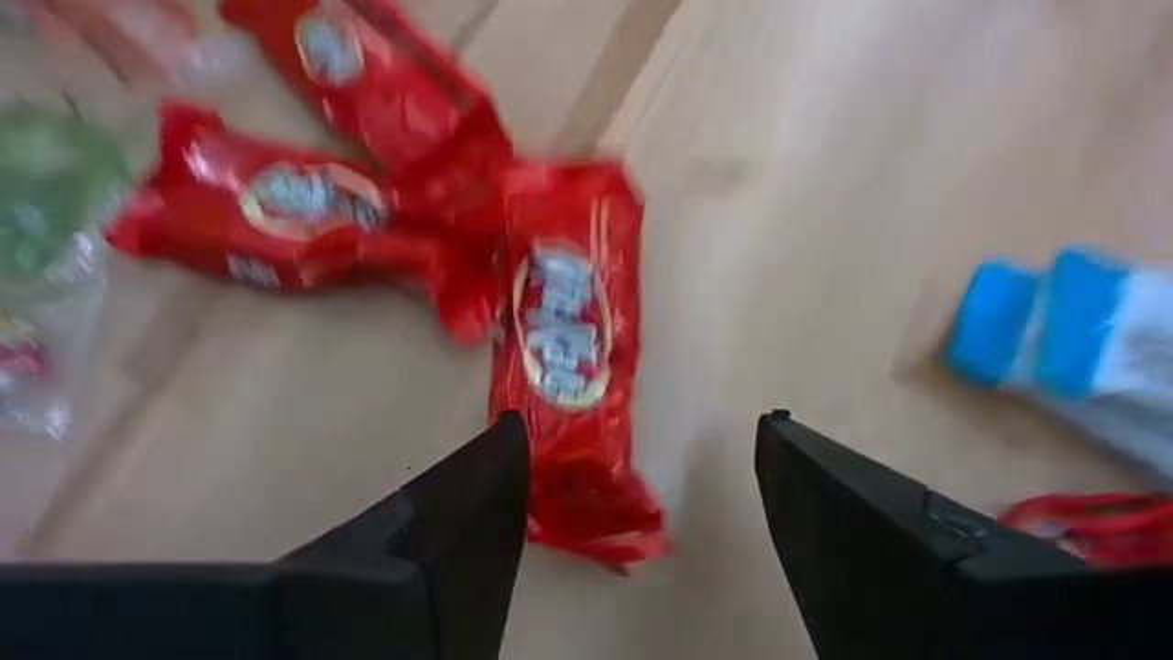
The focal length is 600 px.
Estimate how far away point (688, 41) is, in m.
0.158
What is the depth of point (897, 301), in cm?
14.1
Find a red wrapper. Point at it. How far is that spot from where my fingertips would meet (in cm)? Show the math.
Where the fingertips would meet: at (646, 439), depth ≈ 11.0 cm
Red wrapper: at (569, 347), depth ≈ 11.8 cm
Ahead = object depth - fingertip depth = 11.8 - 11.0 = 0.8 cm
Right of the fingertips ≈ -1.5 cm
Down from the fingertips ≈ -1.7 cm
Straight-line distance = √(ahead² + right² + down²) = √(0.8² + (-1.5)² + (-1.7)²) = 2.4 cm
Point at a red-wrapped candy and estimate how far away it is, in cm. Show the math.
Pixel: (385, 83)
Edges: (343, 135), (437, 48)
Span in pixels = √((437 - 343)² + (135 - 48)²) = 128 px
Physical span ≈ 2.8 cm
Distance from the camera = focal length · physical span / span in pixels = 600 · 2.8 / 128 = 13.1 cm
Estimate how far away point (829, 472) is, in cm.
8.0
